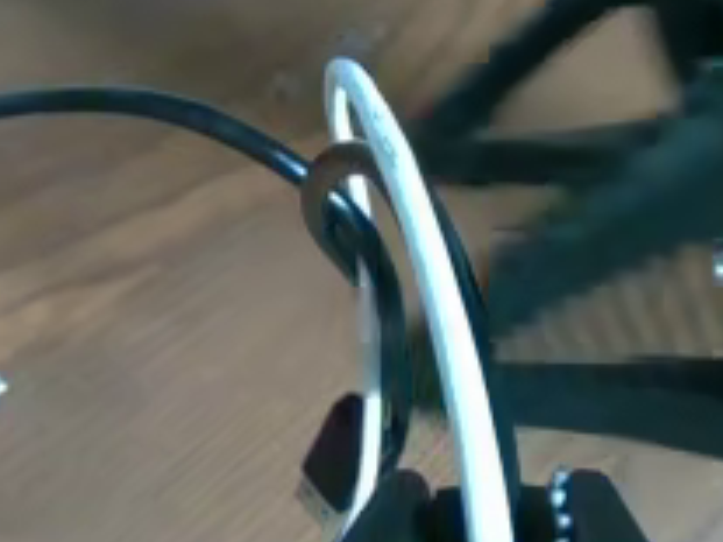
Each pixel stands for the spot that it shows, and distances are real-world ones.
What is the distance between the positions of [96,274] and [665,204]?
316mm

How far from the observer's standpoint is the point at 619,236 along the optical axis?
15.9cm

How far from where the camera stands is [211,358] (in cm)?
44.1

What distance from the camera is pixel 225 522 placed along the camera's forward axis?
414 mm

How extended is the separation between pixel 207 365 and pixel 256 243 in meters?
0.059

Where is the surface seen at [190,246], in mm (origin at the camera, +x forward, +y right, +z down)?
(461, -66, -11)

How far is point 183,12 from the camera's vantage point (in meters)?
0.518

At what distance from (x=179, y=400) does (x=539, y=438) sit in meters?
0.153

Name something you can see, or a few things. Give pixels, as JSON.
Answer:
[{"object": "white cable", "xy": [452, 323]}, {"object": "black cable", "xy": [43, 99]}]

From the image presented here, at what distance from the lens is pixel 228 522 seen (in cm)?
41.5

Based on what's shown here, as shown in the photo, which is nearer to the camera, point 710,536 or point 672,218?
point 672,218

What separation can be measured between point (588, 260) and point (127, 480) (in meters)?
0.277

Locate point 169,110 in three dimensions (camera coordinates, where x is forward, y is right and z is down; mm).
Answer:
(484, -79, -68)

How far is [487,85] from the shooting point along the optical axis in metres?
0.243

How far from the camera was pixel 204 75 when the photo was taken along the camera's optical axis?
0.505m

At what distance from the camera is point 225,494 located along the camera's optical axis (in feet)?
1.372
